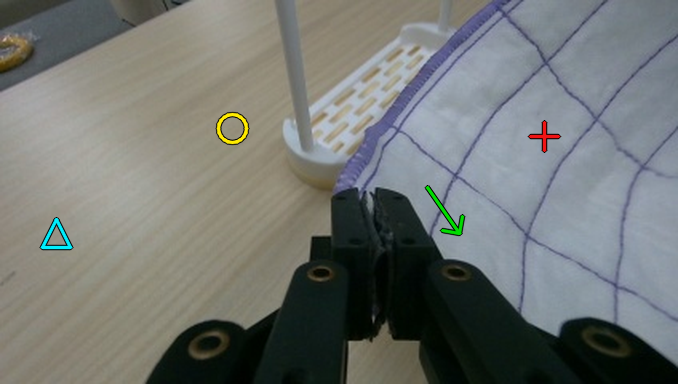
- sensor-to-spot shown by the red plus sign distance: 18.4 cm
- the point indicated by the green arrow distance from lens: 15.0 cm
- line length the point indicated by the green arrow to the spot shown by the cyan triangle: 22.8 cm
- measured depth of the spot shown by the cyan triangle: 20.6 cm
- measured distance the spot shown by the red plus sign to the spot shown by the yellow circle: 20.0 cm
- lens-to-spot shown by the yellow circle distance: 25.3 cm
